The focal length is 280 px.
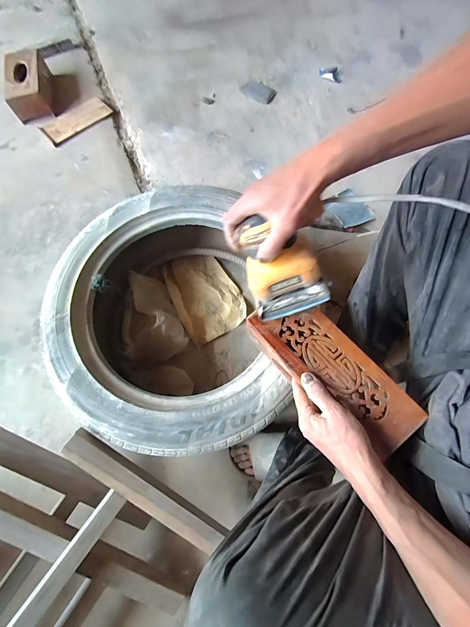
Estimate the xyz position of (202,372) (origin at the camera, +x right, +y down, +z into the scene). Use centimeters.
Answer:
(-8.6, 15.5, 73.3)

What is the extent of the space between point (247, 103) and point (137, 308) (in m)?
0.90

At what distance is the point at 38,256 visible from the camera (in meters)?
0.87

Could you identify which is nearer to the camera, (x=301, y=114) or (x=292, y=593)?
(x=292, y=593)

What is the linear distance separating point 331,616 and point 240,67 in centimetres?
152.0

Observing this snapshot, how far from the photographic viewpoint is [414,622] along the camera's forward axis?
0.24 m

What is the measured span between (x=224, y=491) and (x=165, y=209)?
26.10 inches

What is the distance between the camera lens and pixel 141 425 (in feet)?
1.62

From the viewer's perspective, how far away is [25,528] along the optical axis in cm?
49.4

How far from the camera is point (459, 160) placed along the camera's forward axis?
0.38 metres

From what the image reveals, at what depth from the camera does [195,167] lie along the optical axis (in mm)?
984

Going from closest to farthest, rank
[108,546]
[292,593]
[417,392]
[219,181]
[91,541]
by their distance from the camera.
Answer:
1. [292,593]
2. [417,392]
3. [91,541]
4. [108,546]
5. [219,181]

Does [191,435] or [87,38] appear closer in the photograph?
[191,435]

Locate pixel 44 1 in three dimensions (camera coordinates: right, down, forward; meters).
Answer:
(-0.911, -1.494, 1.321)

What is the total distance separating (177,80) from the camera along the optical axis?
3.556ft

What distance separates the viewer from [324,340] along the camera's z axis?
1.328ft

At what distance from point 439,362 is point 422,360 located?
22 millimetres

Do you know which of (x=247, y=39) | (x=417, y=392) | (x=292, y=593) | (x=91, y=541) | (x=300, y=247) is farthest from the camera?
(x=247, y=39)

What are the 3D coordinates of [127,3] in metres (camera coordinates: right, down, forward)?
(-0.500, -1.434, 1.278)

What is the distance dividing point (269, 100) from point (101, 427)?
121.4 centimetres

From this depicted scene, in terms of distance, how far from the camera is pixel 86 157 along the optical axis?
3.251ft

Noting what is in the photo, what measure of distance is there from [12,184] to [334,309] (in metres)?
1.16

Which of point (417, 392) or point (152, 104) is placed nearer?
point (417, 392)
